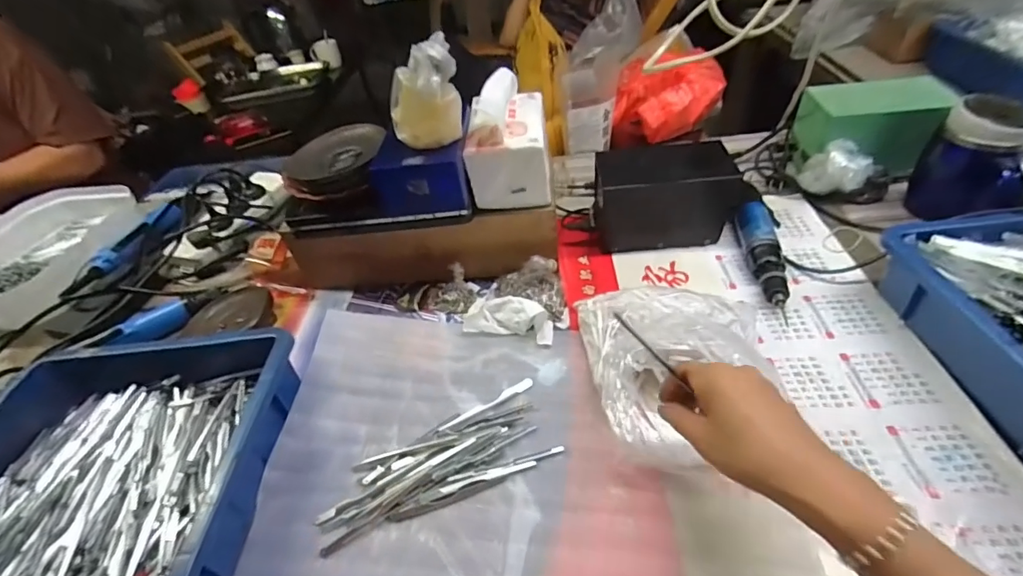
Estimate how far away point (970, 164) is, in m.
0.495
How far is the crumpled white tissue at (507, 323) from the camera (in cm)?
52.4
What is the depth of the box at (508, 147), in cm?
54.2
